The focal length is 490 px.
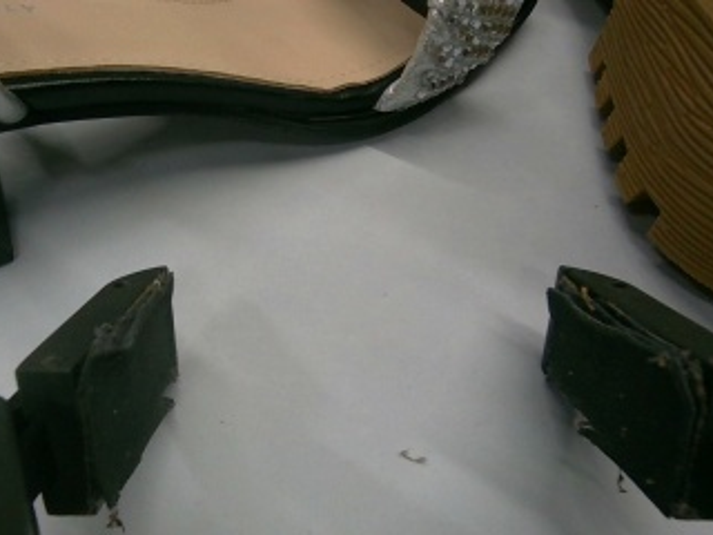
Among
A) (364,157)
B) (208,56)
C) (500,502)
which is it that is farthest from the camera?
(364,157)

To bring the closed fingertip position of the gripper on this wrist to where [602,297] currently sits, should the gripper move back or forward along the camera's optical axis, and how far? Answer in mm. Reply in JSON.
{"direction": "back", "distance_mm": 35}

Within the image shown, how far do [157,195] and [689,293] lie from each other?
0.437ft

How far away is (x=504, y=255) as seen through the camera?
0.121 metres

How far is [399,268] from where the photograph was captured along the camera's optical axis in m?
0.117

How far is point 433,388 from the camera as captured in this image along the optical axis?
0.333ft

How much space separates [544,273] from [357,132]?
2.49 inches

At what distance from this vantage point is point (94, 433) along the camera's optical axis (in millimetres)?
59

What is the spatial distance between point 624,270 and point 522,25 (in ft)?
0.338

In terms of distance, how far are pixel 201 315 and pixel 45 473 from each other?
5.2 centimetres

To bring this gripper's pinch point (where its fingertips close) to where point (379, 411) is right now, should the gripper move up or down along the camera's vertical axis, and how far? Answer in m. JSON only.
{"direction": "down", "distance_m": 0.023}

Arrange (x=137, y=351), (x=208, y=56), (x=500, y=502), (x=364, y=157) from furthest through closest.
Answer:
(x=364, y=157)
(x=208, y=56)
(x=500, y=502)
(x=137, y=351)

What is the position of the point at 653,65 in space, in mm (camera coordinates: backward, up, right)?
(-119, 47, 70)

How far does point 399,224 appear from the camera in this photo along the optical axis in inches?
4.91

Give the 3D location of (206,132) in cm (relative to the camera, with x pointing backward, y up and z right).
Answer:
(-14.0, 4.0, -4.4)

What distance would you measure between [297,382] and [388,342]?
22 mm

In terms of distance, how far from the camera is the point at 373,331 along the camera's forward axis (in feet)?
0.355

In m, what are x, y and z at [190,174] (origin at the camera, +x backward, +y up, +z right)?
(-0.130, 0.026, -0.046)

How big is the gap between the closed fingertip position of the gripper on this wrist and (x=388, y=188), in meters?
0.034

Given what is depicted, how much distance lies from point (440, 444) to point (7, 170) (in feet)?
0.438

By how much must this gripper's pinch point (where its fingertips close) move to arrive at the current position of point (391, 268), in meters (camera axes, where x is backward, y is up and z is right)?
(-0.004, 0.006, 0.008)

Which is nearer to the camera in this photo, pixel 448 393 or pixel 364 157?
pixel 448 393

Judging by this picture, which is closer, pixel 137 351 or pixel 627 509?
pixel 137 351

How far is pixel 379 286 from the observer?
0.375 feet

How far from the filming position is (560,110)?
0.152 meters

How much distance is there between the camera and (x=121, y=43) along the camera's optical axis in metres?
0.104

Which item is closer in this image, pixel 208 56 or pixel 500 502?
pixel 500 502
